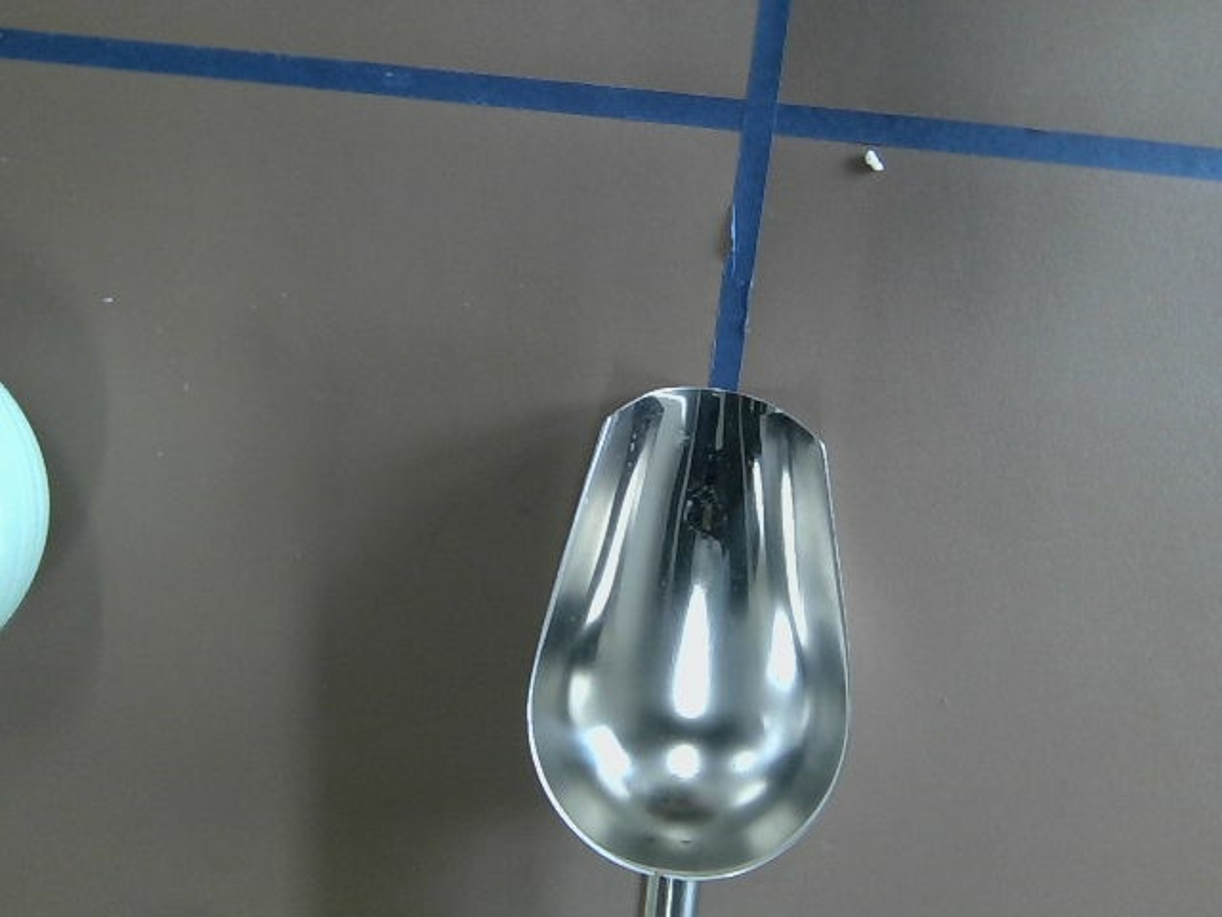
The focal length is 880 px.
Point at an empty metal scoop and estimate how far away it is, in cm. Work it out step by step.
Pixel: (688, 629)
Opposite edges: (654, 874), (756, 400)
Size in the image = sqrt((756 - 654)^2 + (874 - 400)^2) = 485 px
True size: about 14.8 cm
Distance = focal length * true size / size in the image = 880 * 14.8 / 485 = 26.9 cm
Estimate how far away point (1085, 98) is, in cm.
28.0
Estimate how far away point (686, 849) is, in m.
0.267
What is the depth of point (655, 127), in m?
0.289
